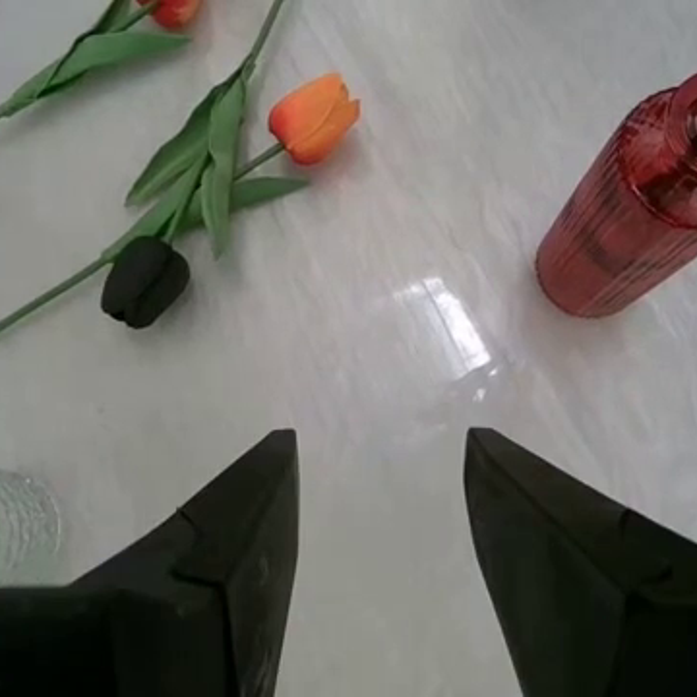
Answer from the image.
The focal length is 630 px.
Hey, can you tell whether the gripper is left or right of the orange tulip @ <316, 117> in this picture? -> Right.
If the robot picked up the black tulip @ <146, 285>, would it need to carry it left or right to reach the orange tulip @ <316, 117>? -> Right.
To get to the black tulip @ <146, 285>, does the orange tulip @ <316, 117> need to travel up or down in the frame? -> Down.
